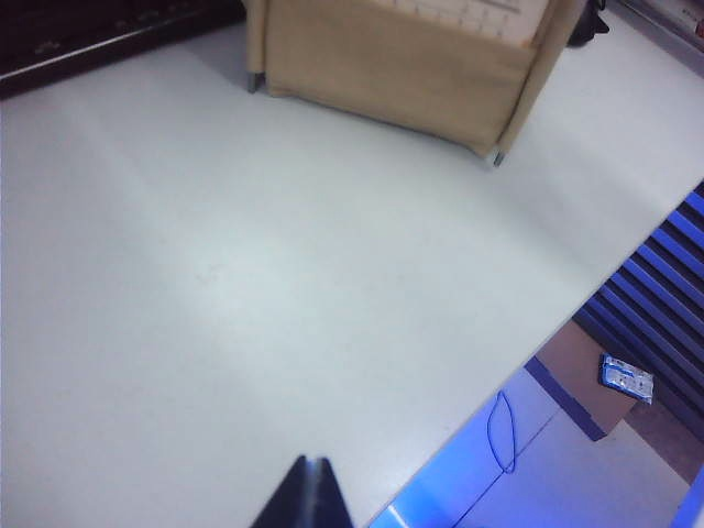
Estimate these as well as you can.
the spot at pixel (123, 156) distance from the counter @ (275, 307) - 5.4 in
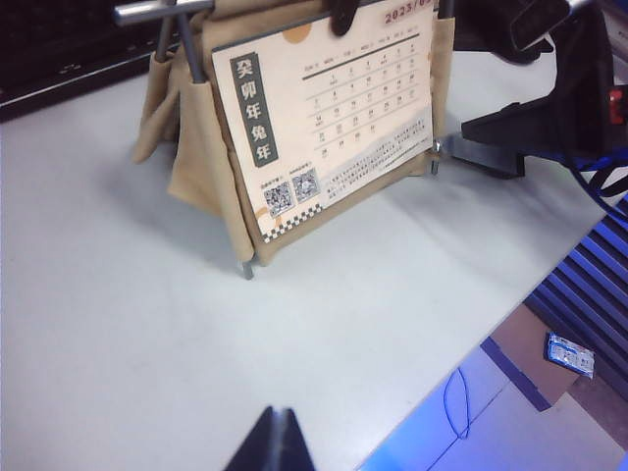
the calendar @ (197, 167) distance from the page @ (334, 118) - 3.5 in
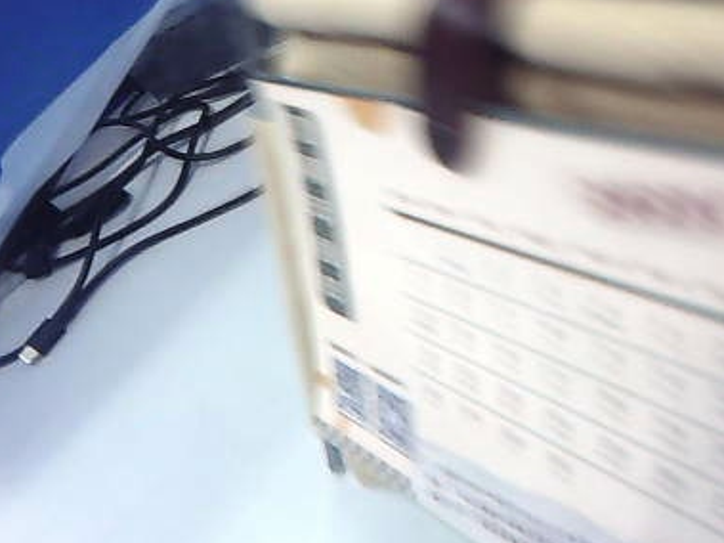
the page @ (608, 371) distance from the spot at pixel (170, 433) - 9.3 in
